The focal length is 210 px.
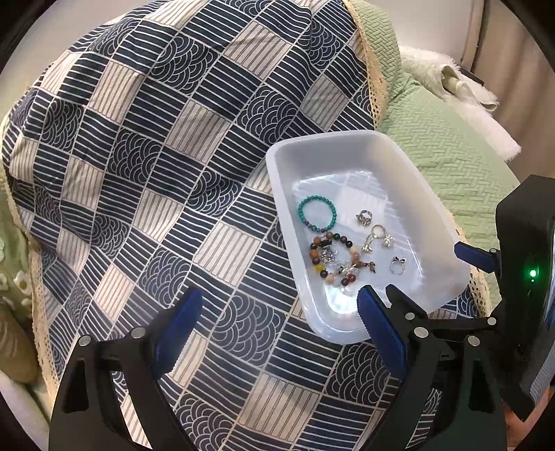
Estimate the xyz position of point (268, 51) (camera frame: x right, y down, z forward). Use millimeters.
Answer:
(-12, -250, 219)

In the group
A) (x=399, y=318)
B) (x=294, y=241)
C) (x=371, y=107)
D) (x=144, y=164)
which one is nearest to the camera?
(x=399, y=318)

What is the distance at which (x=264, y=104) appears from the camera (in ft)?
0.872

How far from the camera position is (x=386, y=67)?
0.897 feet

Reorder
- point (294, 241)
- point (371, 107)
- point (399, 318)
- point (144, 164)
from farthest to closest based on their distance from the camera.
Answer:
point (371, 107), point (144, 164), point (294, 241), point (399, 318)

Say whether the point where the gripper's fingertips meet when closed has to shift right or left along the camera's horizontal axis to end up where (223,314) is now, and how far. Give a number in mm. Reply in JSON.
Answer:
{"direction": "left", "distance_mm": 65}

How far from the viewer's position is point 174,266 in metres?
0.277

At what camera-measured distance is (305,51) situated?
223 mm

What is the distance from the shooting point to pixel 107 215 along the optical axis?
0.898 feet

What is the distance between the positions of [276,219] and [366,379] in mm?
250

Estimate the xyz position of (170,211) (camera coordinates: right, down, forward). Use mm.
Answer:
(-174, -32, 317)

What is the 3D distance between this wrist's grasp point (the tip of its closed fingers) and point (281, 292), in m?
0.131

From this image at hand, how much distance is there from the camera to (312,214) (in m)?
0.312

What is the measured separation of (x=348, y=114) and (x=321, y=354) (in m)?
0.367

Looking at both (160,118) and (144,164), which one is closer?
(160,118)

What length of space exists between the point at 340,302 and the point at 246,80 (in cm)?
31.8

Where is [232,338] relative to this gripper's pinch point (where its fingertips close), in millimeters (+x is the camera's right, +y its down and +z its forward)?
(-52, 93, 95)

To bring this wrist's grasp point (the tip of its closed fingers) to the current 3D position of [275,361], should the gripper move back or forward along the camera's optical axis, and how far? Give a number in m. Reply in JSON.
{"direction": "forward", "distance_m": 0.079}

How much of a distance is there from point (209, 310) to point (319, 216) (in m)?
0.202

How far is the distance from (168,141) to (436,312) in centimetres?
43.2

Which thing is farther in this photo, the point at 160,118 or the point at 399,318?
the point at 160,118

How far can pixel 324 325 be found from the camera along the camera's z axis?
17.2cm

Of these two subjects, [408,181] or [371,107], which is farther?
[371,107]

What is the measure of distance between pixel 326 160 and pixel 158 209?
0.288 meters

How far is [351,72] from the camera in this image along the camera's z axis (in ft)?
0.869

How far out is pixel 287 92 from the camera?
259mm

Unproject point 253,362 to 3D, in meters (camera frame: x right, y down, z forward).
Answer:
(-0.026, 0.150, 0.210)
